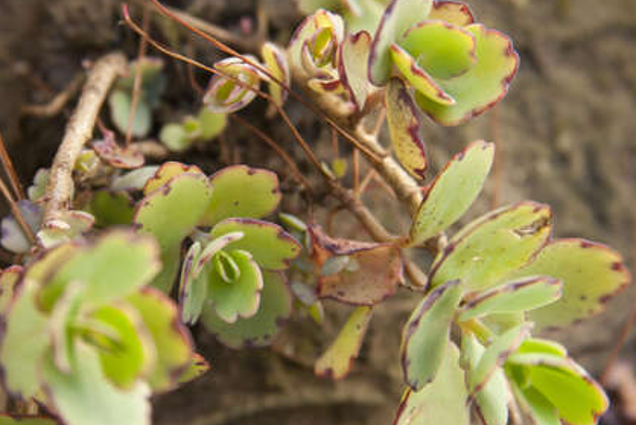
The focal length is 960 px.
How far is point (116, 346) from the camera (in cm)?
20.9
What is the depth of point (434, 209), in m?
0.243
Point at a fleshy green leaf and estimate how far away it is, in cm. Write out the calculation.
Location: (26, 328)
Edge pixels: (9, 392), (46, 253)
Apparent size = √((46 - 9)² + (392 - 253)²) = 144 px
Physical size ≈ 3.0 cm
Distance = focal length × physical size / apparent size = 960 × 3.0 / 144 = 20.0 cm
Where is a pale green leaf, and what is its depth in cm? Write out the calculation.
Location: (493, 246)
Edge pixels: (431, 282), (550, 212)
Apparent size = √((550 - 431)² + (282 - 212)²) = 138 px
Physical size ≈ 3.5 cm
Distance = focal length × physical size / apparent size = 960 × 3.5 / 138 = 24.3 cm
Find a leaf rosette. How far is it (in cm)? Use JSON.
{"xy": [93, 337], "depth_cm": 21.2}
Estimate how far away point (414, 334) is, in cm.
22.9
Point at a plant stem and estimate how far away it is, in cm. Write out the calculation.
Location: (79, 134)
Edge pixels: (43, 224), (114, 52)
Apparent size = √((114 - 43)² + (224 - 52)²) = 186 px
Physical size ≈ 5.4 cm
Distance = focal length × physical size / apparent size = 960 × 5.4 / 186 = 27.9 cm
